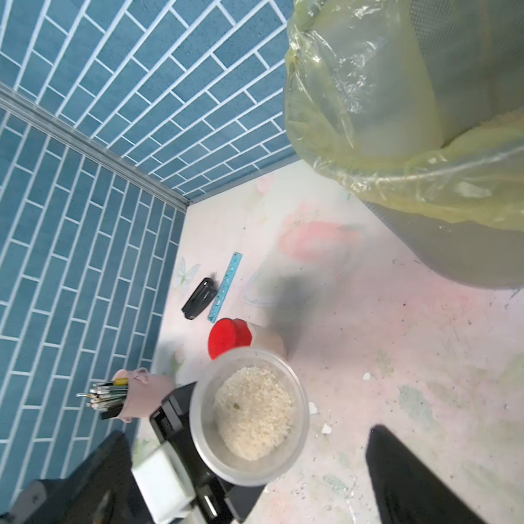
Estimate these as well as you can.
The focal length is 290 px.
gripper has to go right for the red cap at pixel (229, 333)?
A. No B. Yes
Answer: A
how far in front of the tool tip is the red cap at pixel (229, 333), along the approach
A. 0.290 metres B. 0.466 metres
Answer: A
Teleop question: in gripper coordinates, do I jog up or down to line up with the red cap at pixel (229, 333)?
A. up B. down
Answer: B
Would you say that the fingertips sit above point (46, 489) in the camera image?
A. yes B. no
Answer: A
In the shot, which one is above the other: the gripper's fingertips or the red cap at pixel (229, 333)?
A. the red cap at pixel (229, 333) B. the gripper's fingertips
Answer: A
